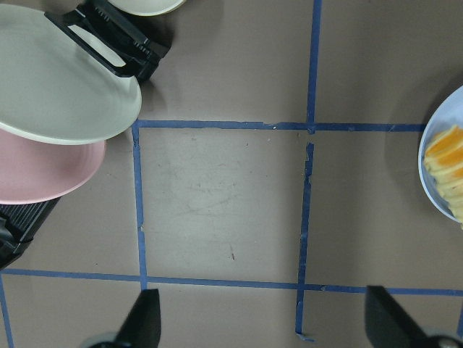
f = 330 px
How far is the plate at x=61, y=98 laterally from where the fingertips are in inches? No need to be exact. Answer: Left by 8 inches.
In this wrist-cam shot, should you move up or down to point straight at the plate at x=61, y=98? Answer: Up.
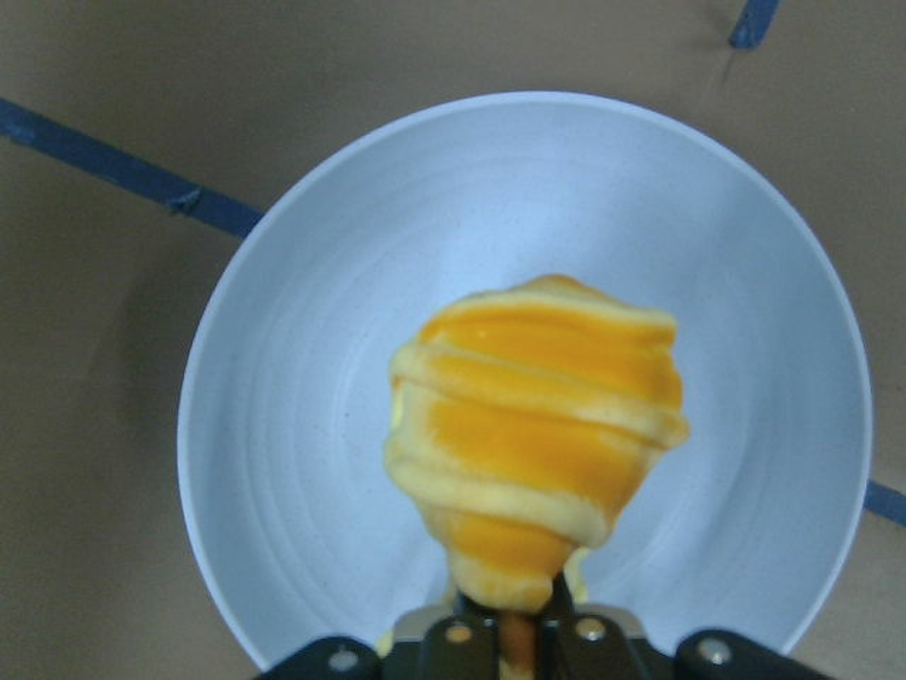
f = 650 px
In this wrist-cam shot, should you move up or down to point straight at the plate at x=473, y=194? Answer: Up.
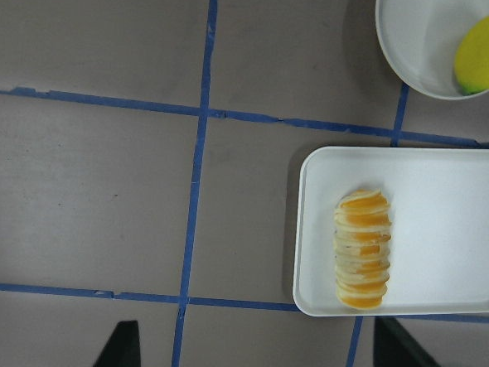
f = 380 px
In this wrist-cam shot, should you move up or down to point straight at the white tray at x=436, y=188? Answer: Up.
